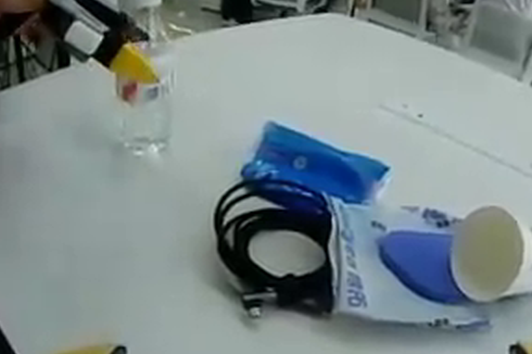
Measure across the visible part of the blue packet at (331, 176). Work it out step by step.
Real size ≈ 12.6 cm
Endpoints: (257, 149), (377, 193)
Apparent size = √((377 - 257)² + (193 - 149)²) = 128 px
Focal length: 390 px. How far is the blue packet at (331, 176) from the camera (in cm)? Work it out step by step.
Depth = focal length · real size / apparent size = 390 · 12.6 / 128 = 38.4 cm
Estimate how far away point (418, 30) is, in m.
2.298
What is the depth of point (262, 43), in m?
0.791
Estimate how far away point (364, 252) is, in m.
0.294
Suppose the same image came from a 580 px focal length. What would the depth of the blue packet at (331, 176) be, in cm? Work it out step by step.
Depth = focal length · real size / apparent size = 580 · 12.6 / 128 = 57.1 cm
